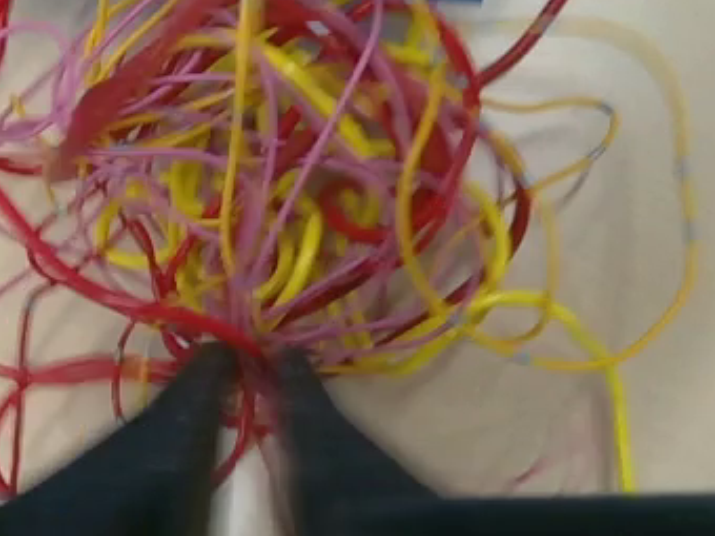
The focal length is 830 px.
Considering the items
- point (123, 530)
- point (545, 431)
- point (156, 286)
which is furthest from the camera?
point (545, 431)

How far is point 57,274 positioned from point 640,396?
0.134 metres

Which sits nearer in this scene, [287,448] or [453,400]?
[287,448]

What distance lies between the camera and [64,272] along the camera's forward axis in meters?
0.183

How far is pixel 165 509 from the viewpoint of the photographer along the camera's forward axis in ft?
0.245

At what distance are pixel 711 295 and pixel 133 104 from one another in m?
0.129

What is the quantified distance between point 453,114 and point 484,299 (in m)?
0.040

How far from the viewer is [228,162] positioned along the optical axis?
14.4 cm

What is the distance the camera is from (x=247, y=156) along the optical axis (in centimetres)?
14.9

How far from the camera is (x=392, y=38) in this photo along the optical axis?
0.541 feet

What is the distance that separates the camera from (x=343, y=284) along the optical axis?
0.155 metres

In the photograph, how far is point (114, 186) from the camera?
161mm

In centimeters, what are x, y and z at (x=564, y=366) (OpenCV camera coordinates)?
(4.5, 2.2, 18.5)

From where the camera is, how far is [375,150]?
150 mm

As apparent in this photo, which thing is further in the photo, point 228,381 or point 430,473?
point 430,473

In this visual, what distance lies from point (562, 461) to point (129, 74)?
0.122m

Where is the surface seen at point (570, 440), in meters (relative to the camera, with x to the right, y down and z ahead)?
(0.046, 0.038, 0.185)

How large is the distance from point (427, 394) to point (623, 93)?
8.1cm

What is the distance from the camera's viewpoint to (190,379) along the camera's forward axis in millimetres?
118

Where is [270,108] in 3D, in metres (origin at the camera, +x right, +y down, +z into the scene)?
(-0.015, -0.027, 0.140)

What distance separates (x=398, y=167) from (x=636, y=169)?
0.226 feet

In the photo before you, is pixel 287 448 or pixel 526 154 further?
pixel 526 154

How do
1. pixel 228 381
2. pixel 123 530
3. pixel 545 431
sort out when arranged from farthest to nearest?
pixel 545 431 → pixel 228 381 → pixel 123 530
